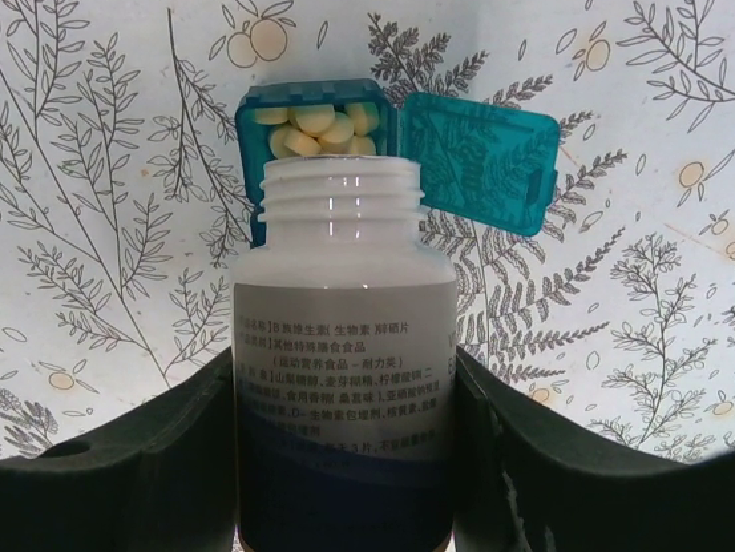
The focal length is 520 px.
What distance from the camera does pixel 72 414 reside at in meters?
0.206

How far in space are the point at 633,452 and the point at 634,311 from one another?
0.146 metres

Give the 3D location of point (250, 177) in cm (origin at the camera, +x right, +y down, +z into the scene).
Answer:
(-3.2, -2.6, 14.0)

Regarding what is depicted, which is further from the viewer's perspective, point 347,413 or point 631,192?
point 631,192

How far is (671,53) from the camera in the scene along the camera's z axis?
0.149 meters

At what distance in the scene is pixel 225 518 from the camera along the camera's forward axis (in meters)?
0.110

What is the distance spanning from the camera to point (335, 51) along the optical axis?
139mm

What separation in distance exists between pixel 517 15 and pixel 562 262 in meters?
0.086

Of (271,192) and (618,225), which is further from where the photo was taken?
(618,225)

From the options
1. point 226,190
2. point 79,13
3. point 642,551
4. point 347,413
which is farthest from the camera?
point 226,190

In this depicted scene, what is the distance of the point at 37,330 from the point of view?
181 mm

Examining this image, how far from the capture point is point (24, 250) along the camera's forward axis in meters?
0.162

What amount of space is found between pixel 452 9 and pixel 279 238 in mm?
79

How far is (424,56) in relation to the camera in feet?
0.467

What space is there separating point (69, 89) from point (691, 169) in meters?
0.188

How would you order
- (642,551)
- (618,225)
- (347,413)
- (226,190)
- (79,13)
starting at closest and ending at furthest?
(642,551), (347,413), (79,13), (226,190), (618,225)

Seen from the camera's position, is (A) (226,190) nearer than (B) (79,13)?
No

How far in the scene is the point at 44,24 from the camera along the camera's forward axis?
128 millimetres

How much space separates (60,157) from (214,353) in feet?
0.280

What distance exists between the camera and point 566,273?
19.0cm

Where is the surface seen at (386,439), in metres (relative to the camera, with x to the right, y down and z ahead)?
(0.003, 0.031, 0.098)

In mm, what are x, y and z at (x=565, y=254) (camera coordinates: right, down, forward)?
(69, -7, 185)

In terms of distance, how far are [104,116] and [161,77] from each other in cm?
2.0
